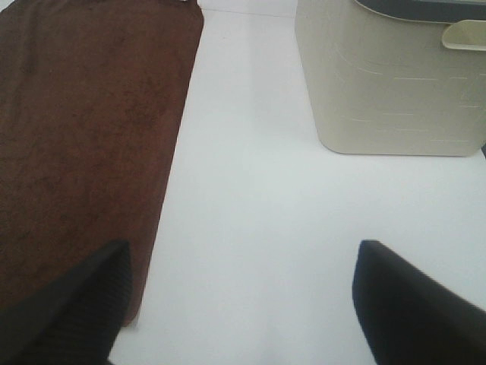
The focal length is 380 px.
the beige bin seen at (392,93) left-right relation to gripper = right
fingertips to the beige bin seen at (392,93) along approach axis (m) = 0.301
